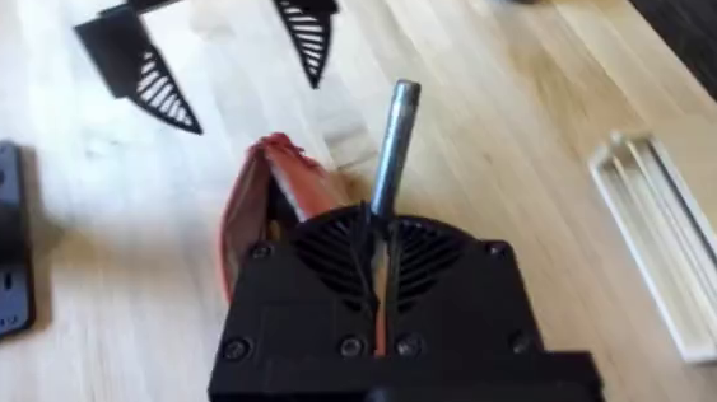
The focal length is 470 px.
the surface at <594, 339> range from camera (centimetres): 39
the surface at <706, 41> range from camera (centimetres): 168
the surface at <252, 43> ↔ the surface at <538, 276> distance (centimetres): 40
